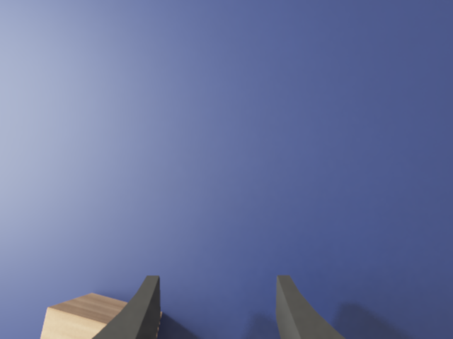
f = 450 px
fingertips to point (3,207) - 11.4 cm.
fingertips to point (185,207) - 4.5 cm.
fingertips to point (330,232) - 5.1 cm.
